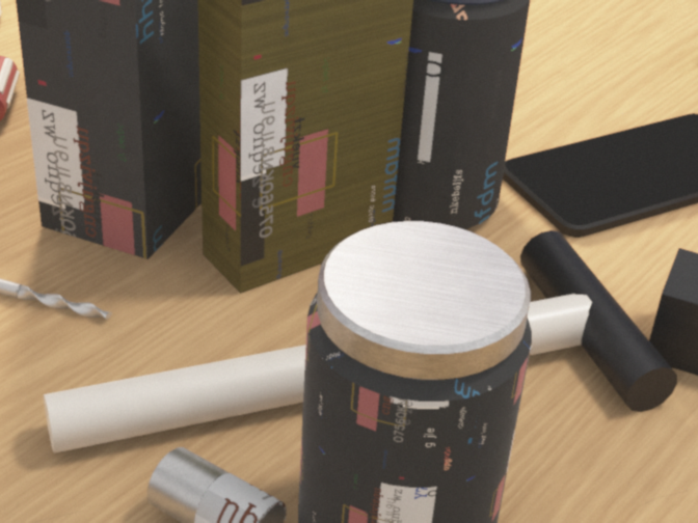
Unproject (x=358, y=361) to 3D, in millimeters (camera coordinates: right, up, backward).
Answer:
(3, -33, -409)

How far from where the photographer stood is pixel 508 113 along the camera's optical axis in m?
0.639

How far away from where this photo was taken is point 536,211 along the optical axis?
0.693 metres

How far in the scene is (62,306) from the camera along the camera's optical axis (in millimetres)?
598

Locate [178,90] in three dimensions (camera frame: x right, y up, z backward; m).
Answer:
(-0.085, 0.085, -0.613)

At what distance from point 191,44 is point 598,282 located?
233 millimetres

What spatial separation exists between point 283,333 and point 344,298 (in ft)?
0.615

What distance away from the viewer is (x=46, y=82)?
596mm

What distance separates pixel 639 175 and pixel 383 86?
19.4cm

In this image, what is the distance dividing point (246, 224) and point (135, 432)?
12.1 centimetres

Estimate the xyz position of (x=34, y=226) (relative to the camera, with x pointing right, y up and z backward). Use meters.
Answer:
(-0.165, 0.018, -0.654)

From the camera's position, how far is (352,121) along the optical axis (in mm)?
598

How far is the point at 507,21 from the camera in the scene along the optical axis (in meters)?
0.595

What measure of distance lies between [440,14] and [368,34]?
39mm

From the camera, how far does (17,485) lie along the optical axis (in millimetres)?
509

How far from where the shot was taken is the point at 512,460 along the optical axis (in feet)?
1.757

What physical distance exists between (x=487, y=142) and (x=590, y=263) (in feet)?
0.286

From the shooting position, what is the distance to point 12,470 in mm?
516
